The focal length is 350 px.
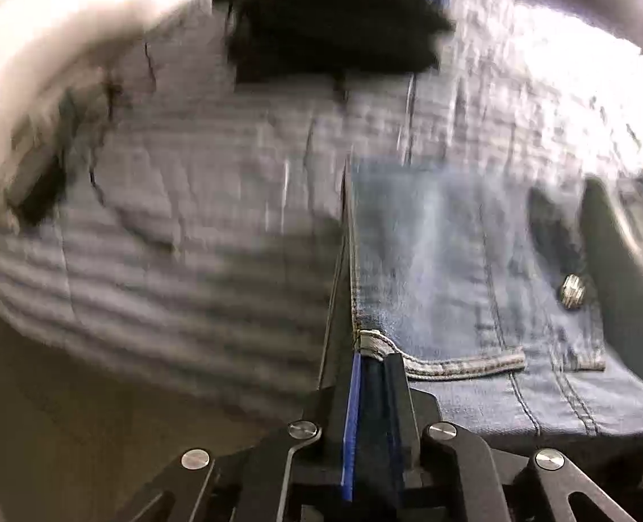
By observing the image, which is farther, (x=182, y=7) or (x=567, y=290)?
(x=182, y=7)

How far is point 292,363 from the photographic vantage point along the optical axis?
204 mm

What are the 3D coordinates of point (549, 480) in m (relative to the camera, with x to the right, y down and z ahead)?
(0.043, 0.044, 0.048)

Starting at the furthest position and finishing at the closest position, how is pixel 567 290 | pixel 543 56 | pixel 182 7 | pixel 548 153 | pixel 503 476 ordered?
pixel 182 7 > pixel 543 56 > pixel 548 153 > pixel 567 290 > pixel 503 476

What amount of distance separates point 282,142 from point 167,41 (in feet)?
1.177

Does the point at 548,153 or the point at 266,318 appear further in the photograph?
the point at 548,153

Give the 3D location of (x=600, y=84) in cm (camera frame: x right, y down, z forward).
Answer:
(44.8, -30.0, 38.0)

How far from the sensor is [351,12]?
0.984 ft

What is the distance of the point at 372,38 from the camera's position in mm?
317

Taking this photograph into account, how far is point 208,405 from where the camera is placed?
0.194 metres

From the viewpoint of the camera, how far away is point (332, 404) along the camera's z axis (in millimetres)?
89

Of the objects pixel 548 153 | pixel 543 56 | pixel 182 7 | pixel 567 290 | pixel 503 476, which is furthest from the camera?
pixel 182 7

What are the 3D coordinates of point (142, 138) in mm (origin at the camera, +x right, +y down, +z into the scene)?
(-192, -126, 316)

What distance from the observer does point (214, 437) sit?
184 millimetres

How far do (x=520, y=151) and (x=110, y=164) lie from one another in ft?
1.344

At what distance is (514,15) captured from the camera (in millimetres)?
503

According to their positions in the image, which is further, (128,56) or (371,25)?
(128,56)

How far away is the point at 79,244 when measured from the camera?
0.255m

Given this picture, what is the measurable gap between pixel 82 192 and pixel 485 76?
47.3 centimetres

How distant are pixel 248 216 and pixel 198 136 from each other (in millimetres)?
121

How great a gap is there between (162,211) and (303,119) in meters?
0.151

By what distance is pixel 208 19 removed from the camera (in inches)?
18.34

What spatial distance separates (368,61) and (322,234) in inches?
8.95
